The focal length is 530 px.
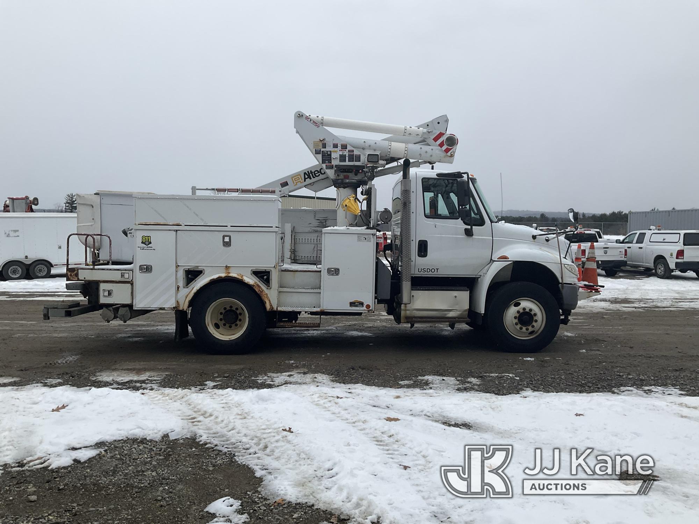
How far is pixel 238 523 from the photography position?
343cm

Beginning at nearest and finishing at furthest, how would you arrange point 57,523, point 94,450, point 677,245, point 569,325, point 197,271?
point 57,523
point 94,450
point 197,271
point 569,325
point 677,245

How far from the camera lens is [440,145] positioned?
9344 mm

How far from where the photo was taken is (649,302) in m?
15.0

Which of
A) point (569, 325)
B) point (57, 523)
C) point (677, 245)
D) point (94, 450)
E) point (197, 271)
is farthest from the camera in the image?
point (677, 245)

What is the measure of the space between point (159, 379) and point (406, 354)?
3578mm

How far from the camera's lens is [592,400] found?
5.65m

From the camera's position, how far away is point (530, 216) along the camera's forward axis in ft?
34.3

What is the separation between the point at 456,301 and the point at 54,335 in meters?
7.11

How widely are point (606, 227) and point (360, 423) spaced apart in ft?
151

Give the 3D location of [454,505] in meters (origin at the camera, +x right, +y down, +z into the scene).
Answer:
(0.70, 1.62, 3.55)

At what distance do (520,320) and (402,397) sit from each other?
303 centimetres

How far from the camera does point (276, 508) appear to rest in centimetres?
361

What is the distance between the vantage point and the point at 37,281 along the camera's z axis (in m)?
19.8

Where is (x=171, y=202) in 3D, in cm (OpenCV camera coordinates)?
(-257, -87, 773)

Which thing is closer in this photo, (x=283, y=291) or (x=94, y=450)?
(x=94, y=450)

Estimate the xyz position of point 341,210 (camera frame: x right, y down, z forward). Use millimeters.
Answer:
(-127, -828, 8648)

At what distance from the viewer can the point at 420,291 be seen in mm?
8125

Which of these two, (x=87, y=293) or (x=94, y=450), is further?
(x=87, y=293)

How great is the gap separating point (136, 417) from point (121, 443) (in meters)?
0.57

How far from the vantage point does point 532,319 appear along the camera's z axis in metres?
8.11

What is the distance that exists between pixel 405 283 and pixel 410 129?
2.94m

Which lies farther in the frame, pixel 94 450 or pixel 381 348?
pixel 381 348
